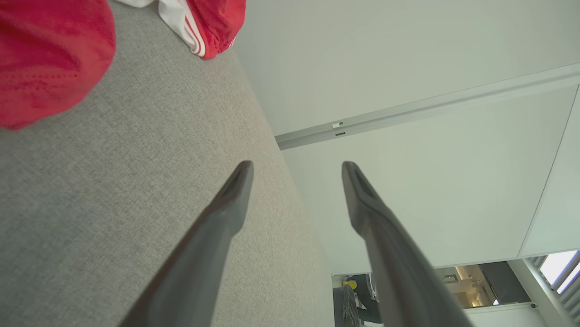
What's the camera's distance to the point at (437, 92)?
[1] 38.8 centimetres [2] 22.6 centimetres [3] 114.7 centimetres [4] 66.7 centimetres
[4]
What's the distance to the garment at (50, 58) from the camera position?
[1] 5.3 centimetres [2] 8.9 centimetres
[2]
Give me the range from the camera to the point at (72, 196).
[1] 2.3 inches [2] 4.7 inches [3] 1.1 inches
[2]
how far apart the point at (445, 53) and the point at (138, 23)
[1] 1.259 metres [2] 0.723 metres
[2]
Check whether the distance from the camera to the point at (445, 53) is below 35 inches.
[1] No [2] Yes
[2]
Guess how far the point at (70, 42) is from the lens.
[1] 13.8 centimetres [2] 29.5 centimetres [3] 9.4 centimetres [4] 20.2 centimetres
[3]
